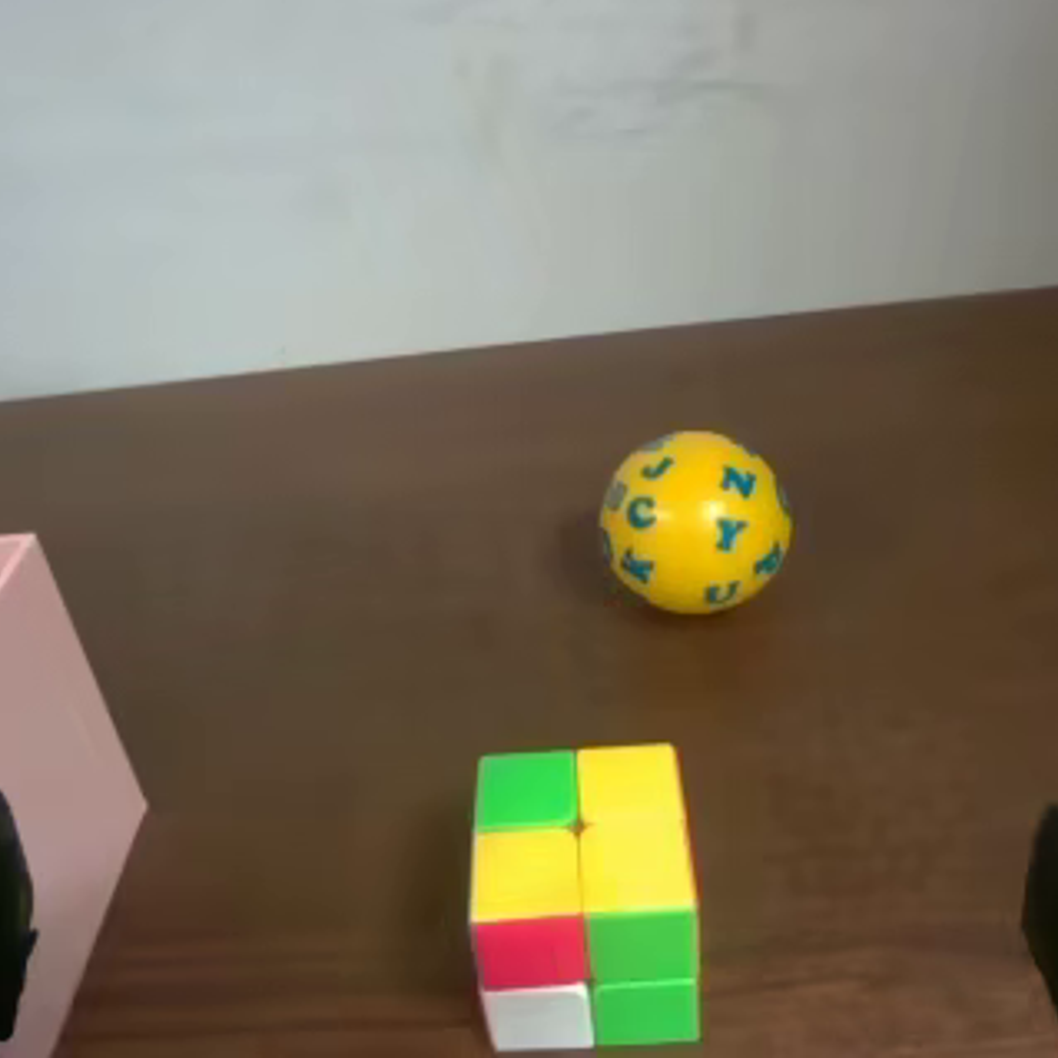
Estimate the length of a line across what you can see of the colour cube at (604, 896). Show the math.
Physical span ~ 4.8 cm
Edge pixels: (473, 905), (695, 891)
Apparent span = sqrt((695 - 473)**2 + (905 - 891)**2) = 222 px
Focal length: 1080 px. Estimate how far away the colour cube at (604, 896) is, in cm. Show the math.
Distance from the camera = focal length * physical span / apparent span = 1080 * 4.8 / 222 = 23.4 cm
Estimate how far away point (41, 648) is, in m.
0.28
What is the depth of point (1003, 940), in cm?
26.9
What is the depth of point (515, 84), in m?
0.56
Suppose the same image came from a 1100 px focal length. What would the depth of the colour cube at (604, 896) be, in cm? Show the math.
Distance from the camera = focal length * physical span / apparent span = 1100 * 4.8 / 222 = 23.8 cm
